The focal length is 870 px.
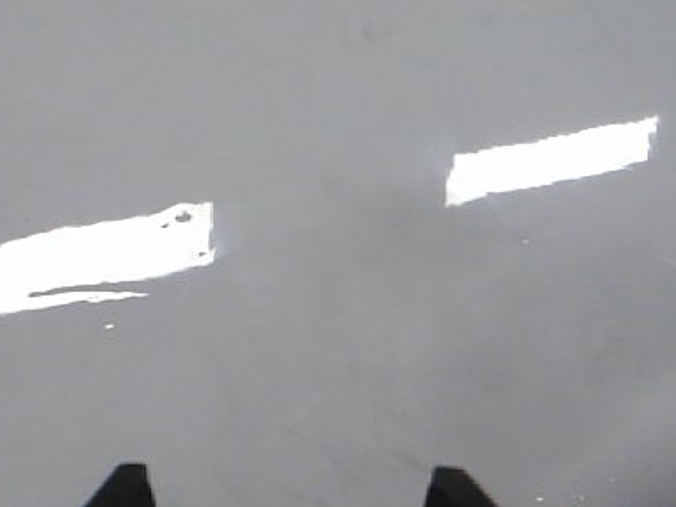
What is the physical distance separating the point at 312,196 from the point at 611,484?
16.3 cm

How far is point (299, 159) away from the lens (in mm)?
358

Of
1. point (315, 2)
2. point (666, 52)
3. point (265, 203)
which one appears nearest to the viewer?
point (265, 203)

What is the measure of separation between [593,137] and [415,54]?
0.106 metres

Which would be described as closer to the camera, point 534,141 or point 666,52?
point 534,141

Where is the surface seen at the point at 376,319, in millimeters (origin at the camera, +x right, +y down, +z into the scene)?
(15, 25, 336)

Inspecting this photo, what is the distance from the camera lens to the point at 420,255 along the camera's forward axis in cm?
36.3

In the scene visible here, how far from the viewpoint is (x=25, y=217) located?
0.946 feet

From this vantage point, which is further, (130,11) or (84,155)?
(130,11)

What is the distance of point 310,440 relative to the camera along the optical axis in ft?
0.974

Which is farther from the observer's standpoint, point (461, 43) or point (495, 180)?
point (461, 43)

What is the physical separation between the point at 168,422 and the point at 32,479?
4.5cm

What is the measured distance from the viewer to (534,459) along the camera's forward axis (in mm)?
337

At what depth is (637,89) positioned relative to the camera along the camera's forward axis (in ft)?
1.639

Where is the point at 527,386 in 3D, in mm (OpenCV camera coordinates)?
(76, 53, 354)

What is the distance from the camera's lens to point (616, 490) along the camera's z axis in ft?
1.145

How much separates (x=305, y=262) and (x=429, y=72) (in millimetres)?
139

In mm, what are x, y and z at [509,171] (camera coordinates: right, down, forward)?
(80, -38, 416)

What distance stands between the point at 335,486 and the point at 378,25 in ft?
0.745

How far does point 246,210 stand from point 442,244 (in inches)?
3.51

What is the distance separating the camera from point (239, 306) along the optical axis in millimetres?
310

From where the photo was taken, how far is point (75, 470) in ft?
0.841

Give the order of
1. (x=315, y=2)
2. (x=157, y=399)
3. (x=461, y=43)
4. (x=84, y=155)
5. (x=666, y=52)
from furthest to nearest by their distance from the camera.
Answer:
(x=666, y=52) → (x=461, y=43) → (x=315, y=2) → (x=84, y=155) → (x=157, y=399)
